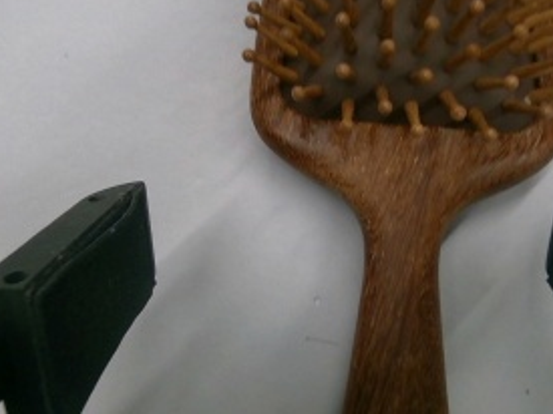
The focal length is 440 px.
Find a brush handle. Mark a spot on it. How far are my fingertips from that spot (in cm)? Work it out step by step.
Where the fingertips would meet: pixel (341, 201), depth ≈ 11.4 cm
Brush handle: pixel (397, 378), depth ≈ 9.0 cm
Ahead = object depth − fingertip depth = 9.0 − 11.4 = -2.4 cm
Right of the fingertips ≈ 1.0 cm
Down from the fingertips ≈ 3.5 cm
Total distance = √(ahead² + right² + down²) = √((-2.4)² + 1.0² + 3.5²) = 4.4 cm
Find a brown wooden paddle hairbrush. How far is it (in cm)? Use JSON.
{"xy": [411, 61], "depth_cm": 10.4}
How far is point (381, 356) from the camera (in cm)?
9.2
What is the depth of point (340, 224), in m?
0.117
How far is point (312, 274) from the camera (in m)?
0.113
